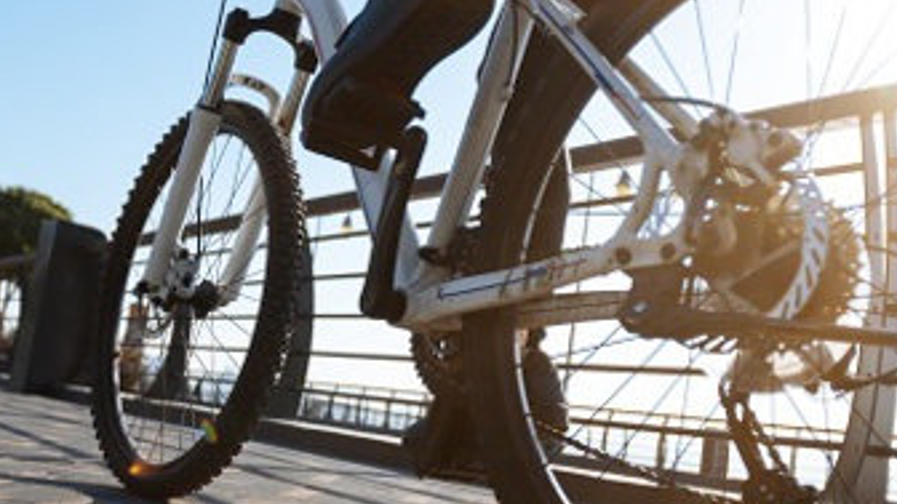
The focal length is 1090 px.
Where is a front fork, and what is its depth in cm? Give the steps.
Pixel: (198, 158)
Edge pixels: (174, 302), (273, 12)
Span in pixels = √((273 - 174)² + (302 - 12)²) = 306 px
True span ≈ 45.7 cm
Depth = focal length × true span / span in pixels = 1090 × 45.7 / 306 = 162.8 cm
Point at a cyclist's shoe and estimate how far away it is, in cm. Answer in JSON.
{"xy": [393, 52], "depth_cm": 110.4}
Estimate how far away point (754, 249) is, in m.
0.93
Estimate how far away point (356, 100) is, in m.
1.15
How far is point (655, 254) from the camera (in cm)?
95.5
